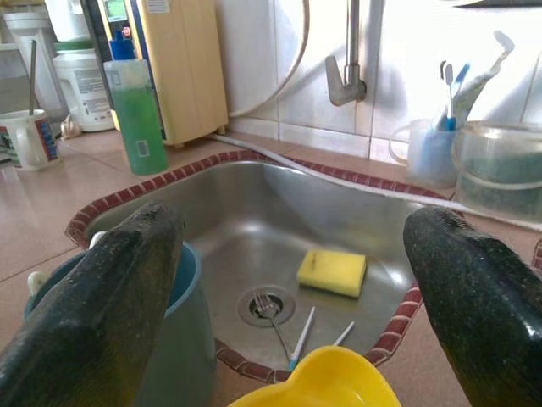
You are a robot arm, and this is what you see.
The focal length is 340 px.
**Question:** Please report the distance between the lens and pixel x=236, y=283. Measure in inches. Roughly is fine.
**Answer:** 22 inches.

**Question:** Report the point-to-point distance between pixel x=185, y=393 and pixel x=389, y=284. Measure in inches. Roughly is fine.
**Answer:** 15 inches.

**Question:** closest to cam between pixel x=252, y=131 and pixel x=185, y=393?
**Answer:** Pixel x=185, y=393.

**Question:** Which is the closer of the two, pixel x=334, y=131 or pixel x=517, y=43?
**Answer:** Pixel x=517, y=43.

**Question:** From the camera, how far is pixel x=115, y=30 in inches? Roughly is fine.
**Answer:** 23 inches.

**Question:** Depth estimate for pixel x=389, y=284, please. Measure in inches. Roughly is fine.
**Answer:** 19 inches.

**Question:** In three-dimensional space, how far apart are pixel x=334, y=131 and pixel x=252, y=131 in inches? Roughly is fine.
**Answer:** 8 inches.

